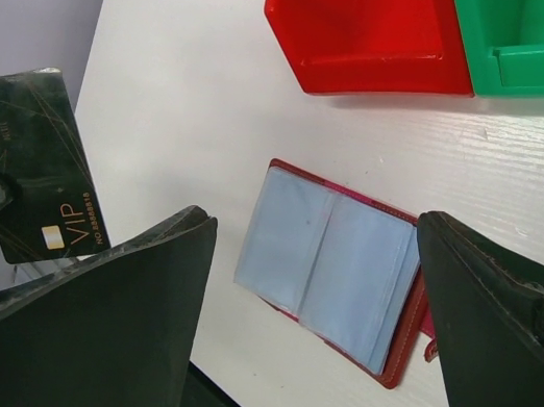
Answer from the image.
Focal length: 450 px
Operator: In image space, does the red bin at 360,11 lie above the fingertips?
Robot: yes
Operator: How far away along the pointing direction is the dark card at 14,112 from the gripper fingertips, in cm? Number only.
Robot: 5.9
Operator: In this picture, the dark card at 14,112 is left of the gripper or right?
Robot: left
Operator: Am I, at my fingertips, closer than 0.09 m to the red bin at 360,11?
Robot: no
